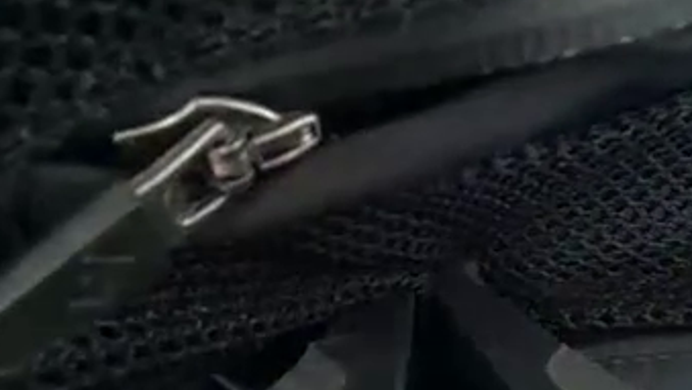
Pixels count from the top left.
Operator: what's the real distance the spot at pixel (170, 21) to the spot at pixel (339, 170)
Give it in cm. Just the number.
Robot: 2.8
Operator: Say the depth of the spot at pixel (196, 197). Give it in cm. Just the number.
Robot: 8.1
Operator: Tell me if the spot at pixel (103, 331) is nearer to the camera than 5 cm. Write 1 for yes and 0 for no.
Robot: 0
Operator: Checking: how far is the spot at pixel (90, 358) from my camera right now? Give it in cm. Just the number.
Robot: 8.3
